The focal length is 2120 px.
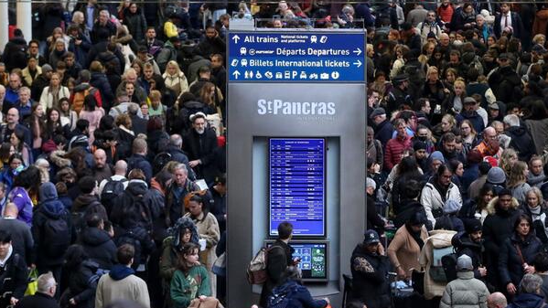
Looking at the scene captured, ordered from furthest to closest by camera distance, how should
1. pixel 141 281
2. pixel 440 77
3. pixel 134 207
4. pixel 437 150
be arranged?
pixel 440 77 → pixel 437 150 → pixel 134 207 → pixel 141 281

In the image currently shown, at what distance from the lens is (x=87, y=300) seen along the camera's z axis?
54.7 ft

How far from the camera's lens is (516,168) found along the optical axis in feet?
64.2

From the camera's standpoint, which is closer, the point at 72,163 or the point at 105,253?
the point at 105,253

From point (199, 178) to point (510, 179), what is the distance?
3647 millimetres

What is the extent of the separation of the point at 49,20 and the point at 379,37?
5.03m

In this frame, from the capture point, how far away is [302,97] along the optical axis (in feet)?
59.9

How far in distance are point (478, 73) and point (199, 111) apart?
488cm

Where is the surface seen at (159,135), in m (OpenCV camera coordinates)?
(-1.20, -0.19, 22.35)

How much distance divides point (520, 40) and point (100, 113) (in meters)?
9.57

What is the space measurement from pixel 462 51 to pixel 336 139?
1081 centimetres

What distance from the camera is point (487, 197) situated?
18798 millimetres

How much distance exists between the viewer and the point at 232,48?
1824 cm

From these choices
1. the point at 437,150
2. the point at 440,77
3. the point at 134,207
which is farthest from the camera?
the point at 440,77

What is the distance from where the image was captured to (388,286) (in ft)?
56.5

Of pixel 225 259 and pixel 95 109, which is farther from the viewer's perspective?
pixel 95 109

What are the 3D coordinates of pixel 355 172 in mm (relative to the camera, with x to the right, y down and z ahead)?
(706, 159, 18413)

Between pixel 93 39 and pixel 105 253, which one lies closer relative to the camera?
pixel 105 253

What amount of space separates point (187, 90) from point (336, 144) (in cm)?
819

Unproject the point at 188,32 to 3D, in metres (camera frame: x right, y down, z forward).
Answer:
(-1.26, -1.80, 31.43)

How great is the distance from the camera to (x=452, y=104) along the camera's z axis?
2553 centimetres

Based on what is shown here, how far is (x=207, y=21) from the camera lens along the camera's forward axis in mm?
31205

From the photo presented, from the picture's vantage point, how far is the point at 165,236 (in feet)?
61.3
